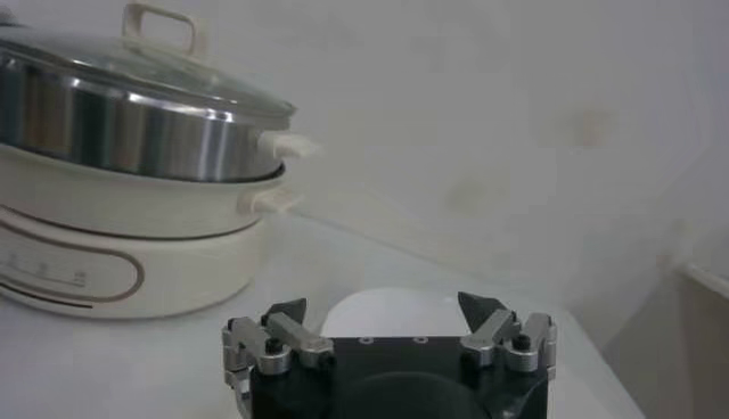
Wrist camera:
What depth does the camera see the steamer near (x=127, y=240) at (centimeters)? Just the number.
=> 31.3
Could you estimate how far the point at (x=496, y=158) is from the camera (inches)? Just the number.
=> 26.1
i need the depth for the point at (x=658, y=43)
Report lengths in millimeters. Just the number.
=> 576
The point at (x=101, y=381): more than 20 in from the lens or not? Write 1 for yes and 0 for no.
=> 0
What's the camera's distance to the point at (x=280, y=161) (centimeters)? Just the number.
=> 42.5
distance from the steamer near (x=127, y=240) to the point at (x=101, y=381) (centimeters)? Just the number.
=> 11.1
